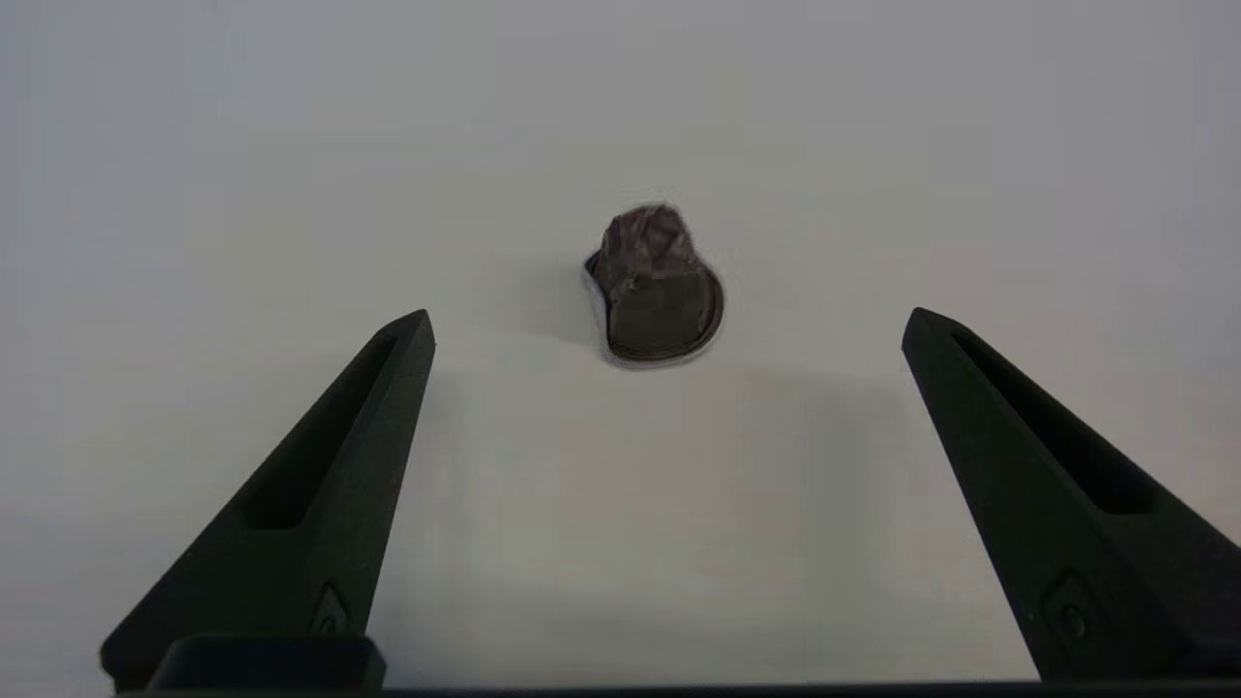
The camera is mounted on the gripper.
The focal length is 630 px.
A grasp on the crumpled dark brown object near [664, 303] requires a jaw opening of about 2.4 cm.
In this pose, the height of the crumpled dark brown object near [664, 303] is 3.0 cm.
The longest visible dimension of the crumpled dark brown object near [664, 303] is 3.7 cm.
